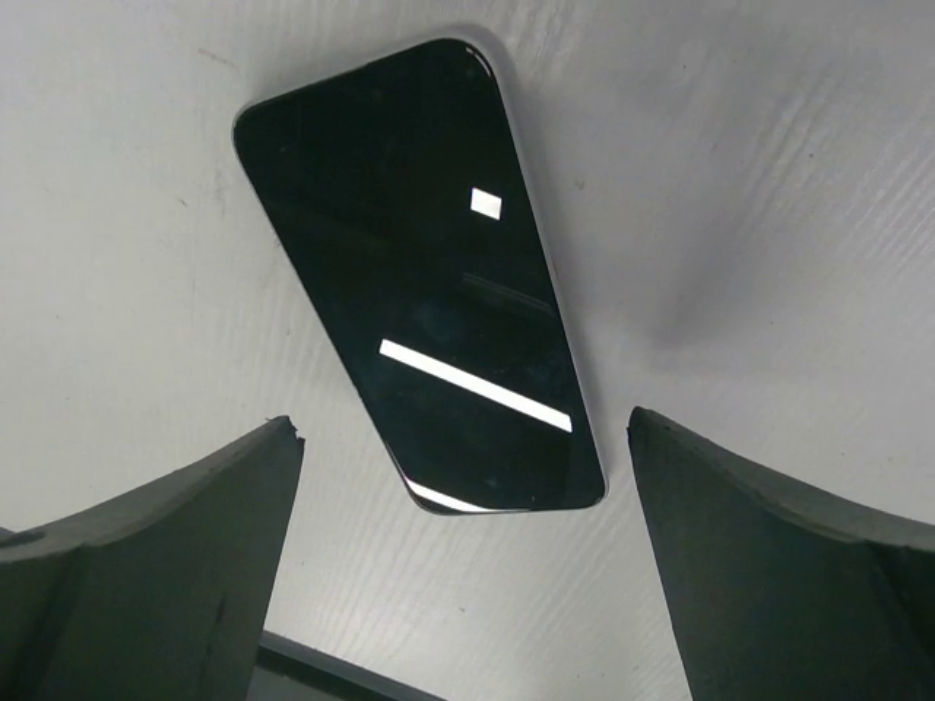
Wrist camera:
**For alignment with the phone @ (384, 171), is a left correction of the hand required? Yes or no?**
yes

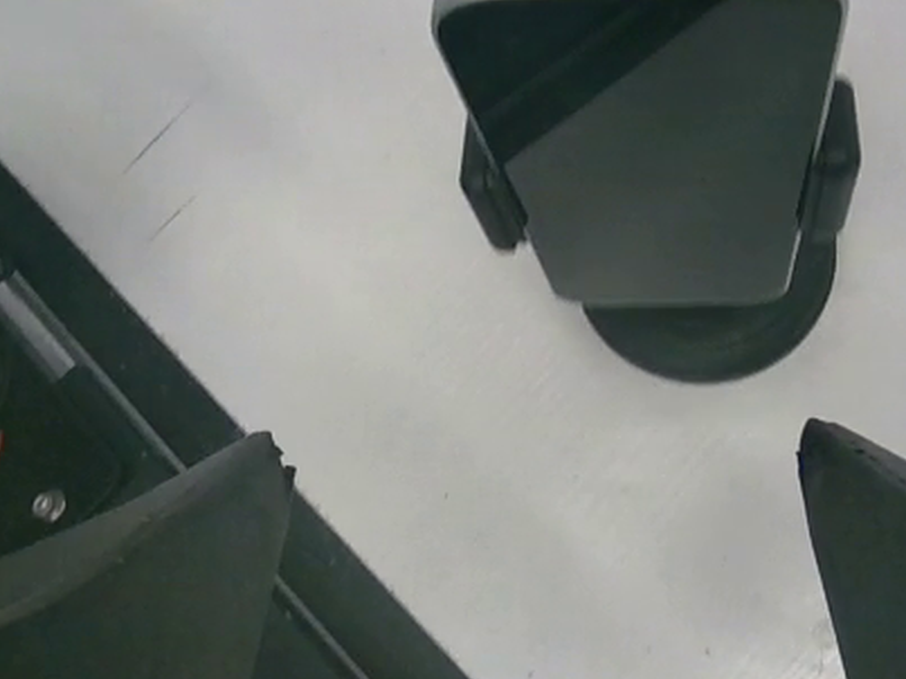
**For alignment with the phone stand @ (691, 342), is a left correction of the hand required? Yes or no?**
no

